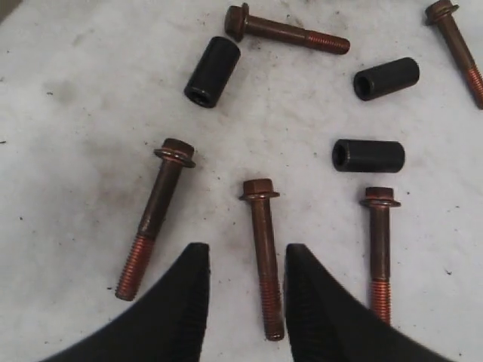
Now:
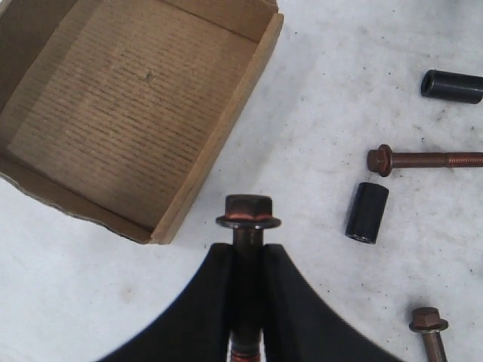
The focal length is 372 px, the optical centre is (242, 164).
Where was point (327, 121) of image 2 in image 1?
out of view
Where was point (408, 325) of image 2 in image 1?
[239, 198]
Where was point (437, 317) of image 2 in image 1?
[269, 186]
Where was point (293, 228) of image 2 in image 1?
[126, 79]
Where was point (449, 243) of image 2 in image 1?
[297, 124]
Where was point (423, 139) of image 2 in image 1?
[289, 16]
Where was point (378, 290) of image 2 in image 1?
[213, 160]
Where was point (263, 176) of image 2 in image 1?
[97, 14]
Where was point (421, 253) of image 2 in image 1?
[267, 129]
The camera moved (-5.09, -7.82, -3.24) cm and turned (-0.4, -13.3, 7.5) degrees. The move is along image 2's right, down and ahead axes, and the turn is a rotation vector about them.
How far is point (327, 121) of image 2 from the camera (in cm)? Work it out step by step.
Match in image 1: out of view, so can't triangulate
Estimated depth: about 24.5 cm
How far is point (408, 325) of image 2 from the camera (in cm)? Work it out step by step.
Match in image 1: (239, 198)
Lens distortion: small
Corrected for the turn = (239, 198) rotated by (0.4, 13.3, -7.5) degrees = (331, 191)
Parallax in y = 191 - 325 = -134 px
Pixels from centre = 191 - 164 = 27 px
Depth = (focal length * move down - pixels from centre * move ahead) / parallax = (372 * (-7.82) - 27 * (-3.24)) / (-134) = (-2909.04 - (-87.48)) / (-134) = -2821.56 / (-134) = 21.1 cm
